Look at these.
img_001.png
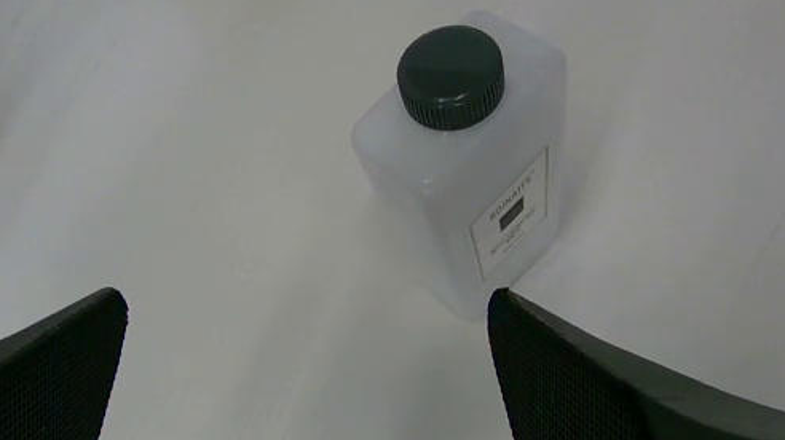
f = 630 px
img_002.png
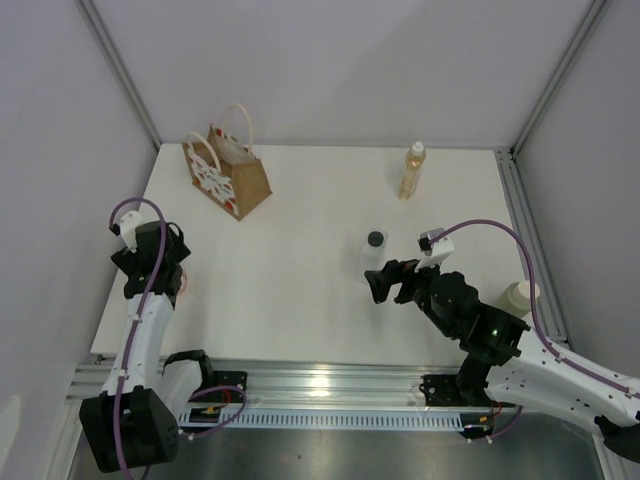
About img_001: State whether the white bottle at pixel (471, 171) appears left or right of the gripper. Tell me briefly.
Looks like right.
